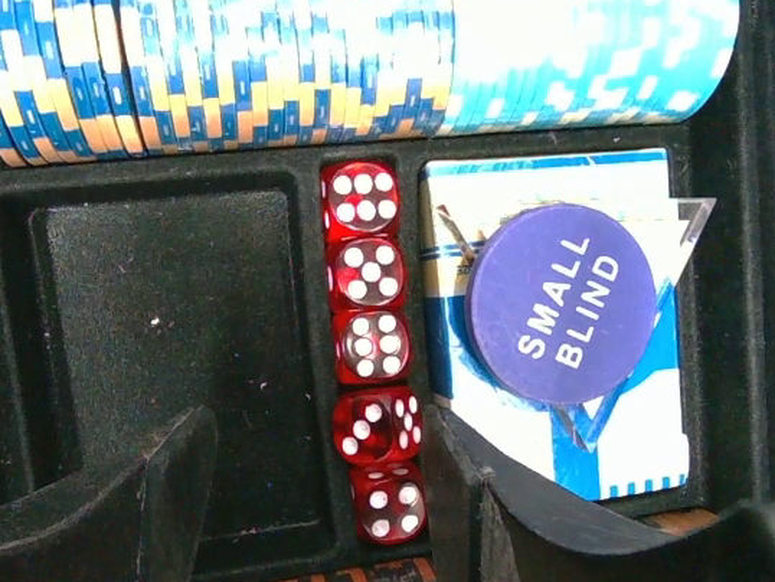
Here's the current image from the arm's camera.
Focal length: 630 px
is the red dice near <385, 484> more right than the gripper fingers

yes

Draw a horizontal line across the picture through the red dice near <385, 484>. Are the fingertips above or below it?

above

